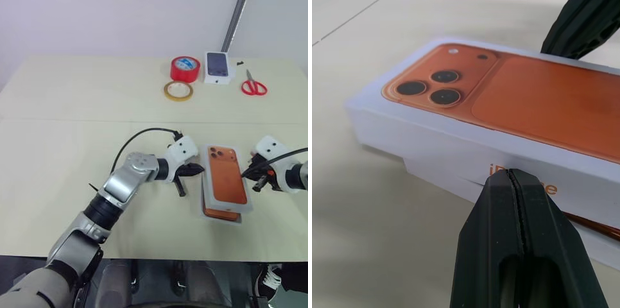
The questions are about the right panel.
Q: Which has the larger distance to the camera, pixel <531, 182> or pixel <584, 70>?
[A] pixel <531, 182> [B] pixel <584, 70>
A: [B]
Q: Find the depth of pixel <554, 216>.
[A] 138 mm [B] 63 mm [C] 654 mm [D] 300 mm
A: [B]
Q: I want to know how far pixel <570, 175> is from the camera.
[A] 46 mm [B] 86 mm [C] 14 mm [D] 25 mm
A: [B]
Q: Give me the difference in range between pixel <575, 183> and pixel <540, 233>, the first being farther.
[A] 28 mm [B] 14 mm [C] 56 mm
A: [A]
